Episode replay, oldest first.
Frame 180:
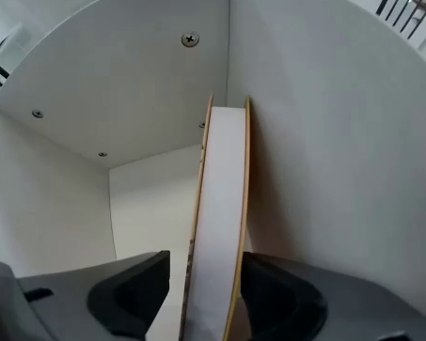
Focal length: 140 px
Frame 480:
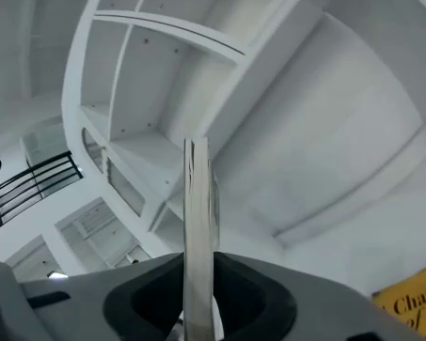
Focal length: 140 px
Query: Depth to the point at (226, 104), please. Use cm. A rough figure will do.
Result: Roughly 24 cm from the viewpoint.
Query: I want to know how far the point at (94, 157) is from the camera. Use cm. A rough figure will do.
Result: 60 cm or so.
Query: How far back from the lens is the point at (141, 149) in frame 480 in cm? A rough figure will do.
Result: It's about 50 cm away.
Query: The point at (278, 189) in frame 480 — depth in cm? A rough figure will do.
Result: Roughly 49 cm from the viewpoint.
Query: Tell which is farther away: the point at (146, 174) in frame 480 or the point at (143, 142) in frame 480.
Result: The point at (143, 142) in frame 480 is the farther one.
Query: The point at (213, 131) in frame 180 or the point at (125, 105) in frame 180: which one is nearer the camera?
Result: The point at (213, 131) in frame 180.
